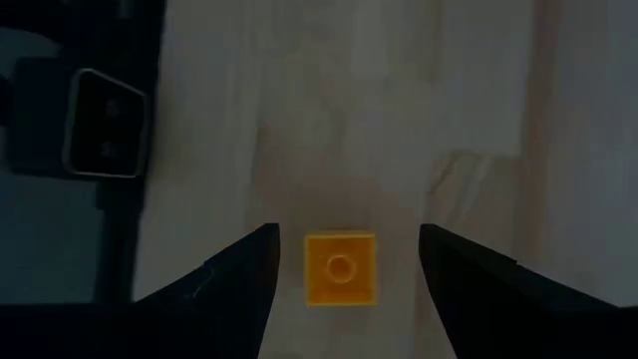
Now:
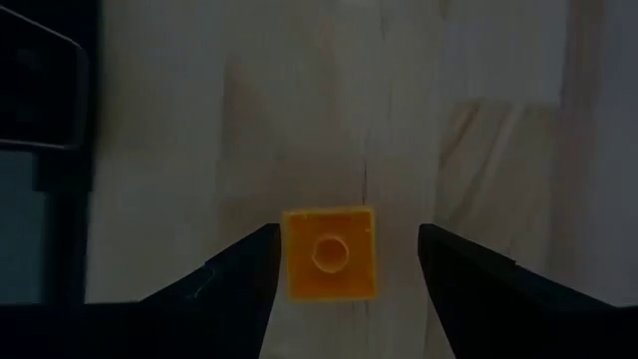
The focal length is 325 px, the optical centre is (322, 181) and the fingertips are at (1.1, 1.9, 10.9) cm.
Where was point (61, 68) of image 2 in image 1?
[132, 115]
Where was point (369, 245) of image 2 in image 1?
[369, 263]
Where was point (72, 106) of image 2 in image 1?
[137, 144]
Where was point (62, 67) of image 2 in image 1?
[133, 115]
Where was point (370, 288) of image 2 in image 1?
[369, 297]
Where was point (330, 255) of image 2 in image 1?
[340, 270]
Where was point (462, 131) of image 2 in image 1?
[443, 175]
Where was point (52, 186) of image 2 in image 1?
[109, 205]
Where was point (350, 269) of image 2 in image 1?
[354, 281]
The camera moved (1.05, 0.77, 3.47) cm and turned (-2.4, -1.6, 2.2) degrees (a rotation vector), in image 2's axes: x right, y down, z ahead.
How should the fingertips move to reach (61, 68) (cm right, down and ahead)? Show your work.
In image 1: (132, 115)
Lens distortion: small
Corrected for the turn = (132, 115) rotated by (2.4, 1.6, -2.2) degrees = (140, 109)
Shift in x = 140 − 61 = 79 px
Pixels from centre = 140 − 322 = -182 px
Depth = (focal length × move right − pixels from centre × move ahead) / shift = (325 × 1.05 − (-182) × 3.47) / 79 = (341.25 − (-631.54)) / 79 = 972.79 / 79 = 12.3 cm
Right of the camera = (x − centre x) × depth / focal length = (61 − 322) × 12.3 / 325 = -9.9 cm
Down from the camera = (y − centre y) × depth / focal length = (68 − 181) × 12.3 / 325 = -4.3 cm
From the fingertips = (right, down, depth) − fingertips = (-9.9, -4.3, 12.3) − (1.1, 1.9, 10.9) = (-11.0, -6.2, 1.4) cm
Would the fingertips close on that exact spot? no
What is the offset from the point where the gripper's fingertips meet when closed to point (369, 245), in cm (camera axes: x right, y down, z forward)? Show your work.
In image 1: (369, 263)
Lens distortion: small, but the parallax is too slight for a reliable depth
Depth ≈ 11.2 cm
Right of the camera = (x − centre x) × depth / focal length = (369 − 322) × 11.2 / 325 = 1.6 cm
Down from the camera = (y − centre y) × depth / focal length = (245 − 181) × 11.2 / 325 = 2.2 cm
From the fingertips = (right, down, depth) − fingertips = (1.6, 2.2, 11.2) − (1.1, 1.9, 10.9) = (0.5, 0.3, 0.3) cm
Would the fingertips close on that exact spot? yes
